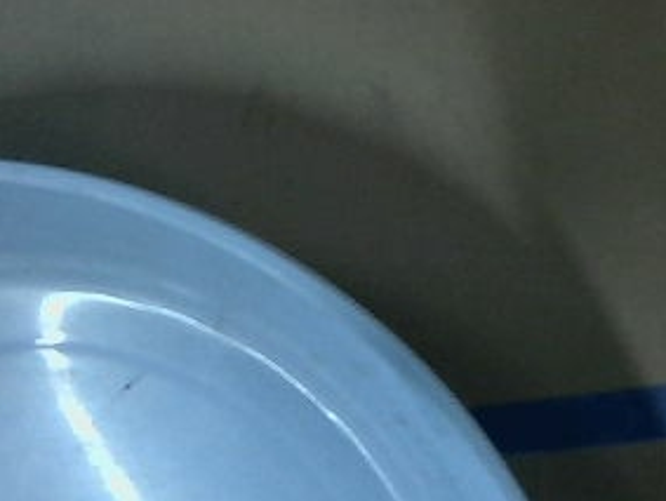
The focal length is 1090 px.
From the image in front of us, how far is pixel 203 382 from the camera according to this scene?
0.184 metres

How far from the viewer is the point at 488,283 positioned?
0.169 m

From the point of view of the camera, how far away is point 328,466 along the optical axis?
0.600 feet

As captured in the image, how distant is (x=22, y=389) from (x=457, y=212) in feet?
0.272

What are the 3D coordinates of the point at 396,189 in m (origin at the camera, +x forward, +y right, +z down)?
(0.168, 0.010, -0.009)

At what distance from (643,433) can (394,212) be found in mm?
52

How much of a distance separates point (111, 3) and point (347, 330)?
6.2 centimetres

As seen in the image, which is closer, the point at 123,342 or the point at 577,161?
the point at 577,161

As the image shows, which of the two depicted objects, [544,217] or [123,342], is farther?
[123,342]

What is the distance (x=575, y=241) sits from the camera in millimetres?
163

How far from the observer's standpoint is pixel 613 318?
6.51 inches

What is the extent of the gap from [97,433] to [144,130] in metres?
0.054

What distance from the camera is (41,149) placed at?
181 mm

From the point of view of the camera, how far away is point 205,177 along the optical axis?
0.176m

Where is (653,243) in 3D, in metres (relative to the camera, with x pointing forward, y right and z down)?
(0.160, 0.048, -0.001)

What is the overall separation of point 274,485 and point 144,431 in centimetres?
2.4

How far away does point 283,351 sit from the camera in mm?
175

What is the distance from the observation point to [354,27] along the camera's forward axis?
16.3cm

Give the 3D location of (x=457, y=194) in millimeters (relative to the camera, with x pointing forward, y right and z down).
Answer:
(166, 19, -9)

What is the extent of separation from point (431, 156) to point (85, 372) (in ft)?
0.232
